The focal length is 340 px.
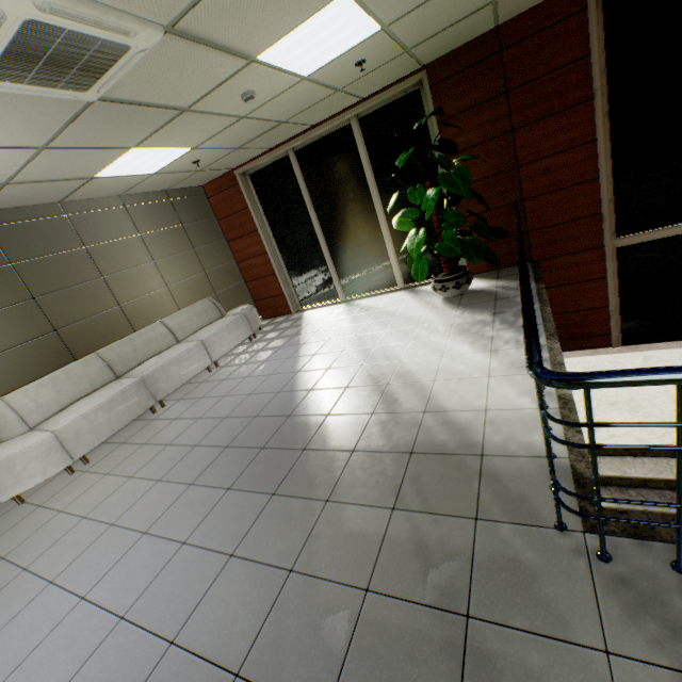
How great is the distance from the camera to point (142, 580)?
2.33 metres

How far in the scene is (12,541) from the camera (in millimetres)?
3289

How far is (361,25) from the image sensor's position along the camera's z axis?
3.25m

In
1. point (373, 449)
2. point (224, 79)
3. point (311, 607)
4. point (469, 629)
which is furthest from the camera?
point (224, 79)

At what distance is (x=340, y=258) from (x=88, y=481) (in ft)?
18.1

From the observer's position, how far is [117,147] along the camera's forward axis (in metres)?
4.01

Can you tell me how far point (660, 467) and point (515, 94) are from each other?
5.13 metres

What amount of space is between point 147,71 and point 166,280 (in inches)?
168

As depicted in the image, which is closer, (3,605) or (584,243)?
(3,605)

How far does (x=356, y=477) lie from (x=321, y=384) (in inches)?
68.6

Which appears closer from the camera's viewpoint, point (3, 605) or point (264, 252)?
point (3, 605)

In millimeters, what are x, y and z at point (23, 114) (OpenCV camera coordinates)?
(-2529, -1807, 2721)

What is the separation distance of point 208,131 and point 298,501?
15.3ft

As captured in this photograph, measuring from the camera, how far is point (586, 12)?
166 inches

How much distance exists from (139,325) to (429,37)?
19.7 ft

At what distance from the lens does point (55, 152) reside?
3553 millimetres

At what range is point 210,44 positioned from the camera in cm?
272

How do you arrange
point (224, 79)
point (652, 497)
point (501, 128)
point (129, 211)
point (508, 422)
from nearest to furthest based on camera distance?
point (508, 422)
point (224, 79)
point (652, 497)
point (501, 128)
point (129, 211)

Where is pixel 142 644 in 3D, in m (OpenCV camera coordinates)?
(-1.11, 1.70, 1.91)

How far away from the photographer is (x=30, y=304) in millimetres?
4695

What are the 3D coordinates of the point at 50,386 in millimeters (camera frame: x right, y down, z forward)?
(-3938, 614, 4625)

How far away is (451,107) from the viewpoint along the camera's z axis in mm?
5168

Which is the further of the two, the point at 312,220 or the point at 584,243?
the point at 312,220
